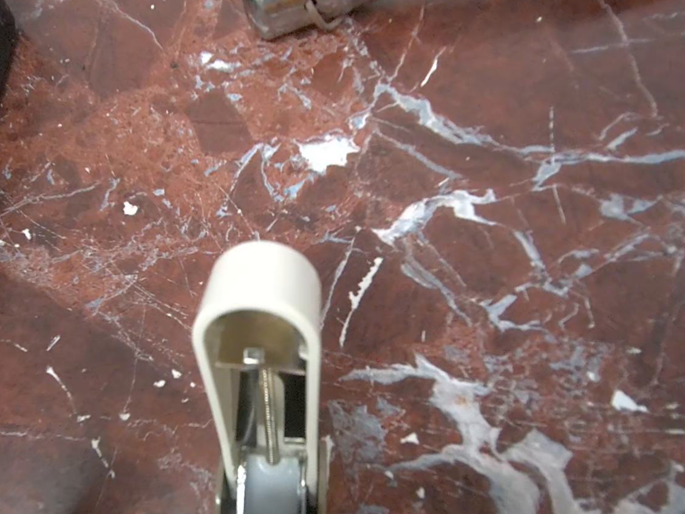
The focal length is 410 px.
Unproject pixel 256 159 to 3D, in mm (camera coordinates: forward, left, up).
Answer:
(159, 34, 35)

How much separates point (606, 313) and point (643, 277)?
17 mm

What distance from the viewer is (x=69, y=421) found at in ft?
0.382

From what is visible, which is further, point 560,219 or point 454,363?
point 560,219

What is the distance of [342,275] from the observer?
14.3 centimetres

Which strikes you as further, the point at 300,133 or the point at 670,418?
the point at 300,133

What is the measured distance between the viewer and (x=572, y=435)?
5.03 inches

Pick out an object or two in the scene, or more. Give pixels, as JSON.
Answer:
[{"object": "flat grey strip", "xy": [265, 489]}, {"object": "upturned cream stapler lid", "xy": [259, 287]}]

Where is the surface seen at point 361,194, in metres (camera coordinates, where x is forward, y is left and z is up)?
(0.156, -0.005, 0.021)

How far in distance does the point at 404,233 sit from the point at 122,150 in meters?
0.115

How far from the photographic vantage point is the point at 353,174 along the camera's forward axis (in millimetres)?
159

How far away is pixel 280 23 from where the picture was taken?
172mm

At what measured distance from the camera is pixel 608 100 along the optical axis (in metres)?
0.176

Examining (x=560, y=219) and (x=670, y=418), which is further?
(x=560, y=219)

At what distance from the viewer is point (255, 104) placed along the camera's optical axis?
0.557 feet

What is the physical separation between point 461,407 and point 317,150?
0.322 feet

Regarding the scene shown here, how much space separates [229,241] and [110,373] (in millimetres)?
59

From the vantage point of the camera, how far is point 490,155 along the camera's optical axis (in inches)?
6.47
